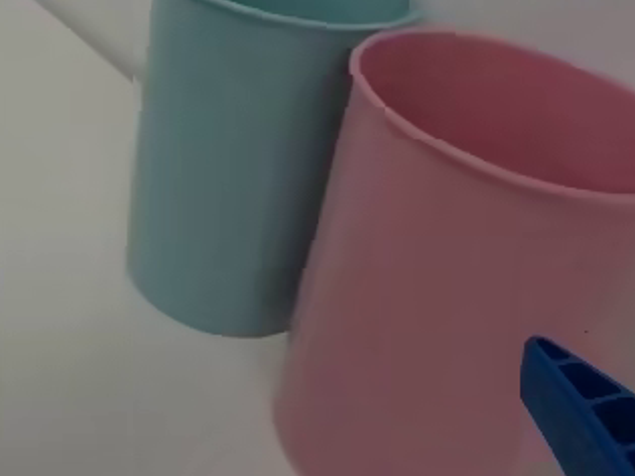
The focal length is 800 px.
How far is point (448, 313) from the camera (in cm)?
34.0
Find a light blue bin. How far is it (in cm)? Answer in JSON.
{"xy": [244, 87], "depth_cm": 42.7}
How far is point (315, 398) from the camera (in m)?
0.414
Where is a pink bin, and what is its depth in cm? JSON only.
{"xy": [456, 204], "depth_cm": 31.6}
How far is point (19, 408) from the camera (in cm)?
43.8
